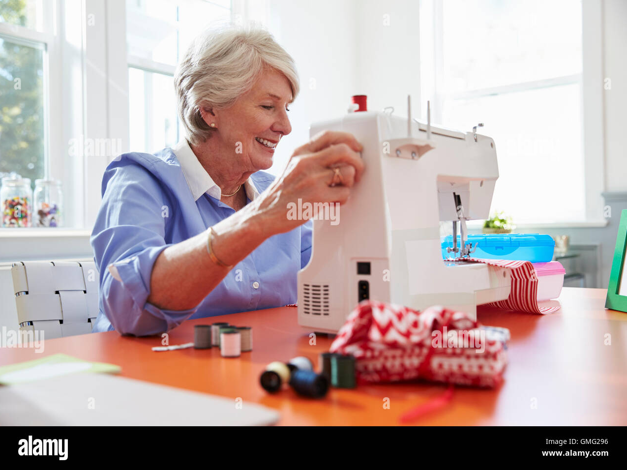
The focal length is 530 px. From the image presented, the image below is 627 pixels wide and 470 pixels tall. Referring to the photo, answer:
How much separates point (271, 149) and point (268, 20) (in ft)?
9.45

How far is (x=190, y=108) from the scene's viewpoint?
1.60m

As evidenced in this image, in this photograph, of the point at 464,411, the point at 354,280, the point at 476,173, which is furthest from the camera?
the point at 476,173

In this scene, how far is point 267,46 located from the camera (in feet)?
5.03

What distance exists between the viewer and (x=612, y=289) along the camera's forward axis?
138 cm

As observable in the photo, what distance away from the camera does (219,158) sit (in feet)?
5.26

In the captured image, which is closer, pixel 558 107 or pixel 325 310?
pixel 325 310

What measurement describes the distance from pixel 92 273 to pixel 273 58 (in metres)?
0.85

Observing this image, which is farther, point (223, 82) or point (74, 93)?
point (74, 93)

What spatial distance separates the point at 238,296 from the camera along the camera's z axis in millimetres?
1414

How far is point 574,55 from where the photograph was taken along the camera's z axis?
13.3ft

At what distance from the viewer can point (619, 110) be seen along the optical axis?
3743 mm

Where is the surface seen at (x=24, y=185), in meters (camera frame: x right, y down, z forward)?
(-1.51, -0.26, 2.75)

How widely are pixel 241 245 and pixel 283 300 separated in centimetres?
58

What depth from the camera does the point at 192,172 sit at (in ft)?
4.93

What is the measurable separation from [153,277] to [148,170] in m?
0.40

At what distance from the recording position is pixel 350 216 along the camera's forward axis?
3.40 feet

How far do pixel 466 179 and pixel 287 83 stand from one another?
62cm

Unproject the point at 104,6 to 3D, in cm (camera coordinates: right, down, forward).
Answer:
(-119, -131, 299)

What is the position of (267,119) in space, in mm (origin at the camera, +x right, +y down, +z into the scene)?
(-137, -345, 1572)

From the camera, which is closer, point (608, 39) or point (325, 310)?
point (325, 310)

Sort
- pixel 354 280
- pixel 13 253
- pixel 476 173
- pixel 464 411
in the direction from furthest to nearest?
pixel 13 253
pixel 476 173
pixel 354 280
pixel 464 411
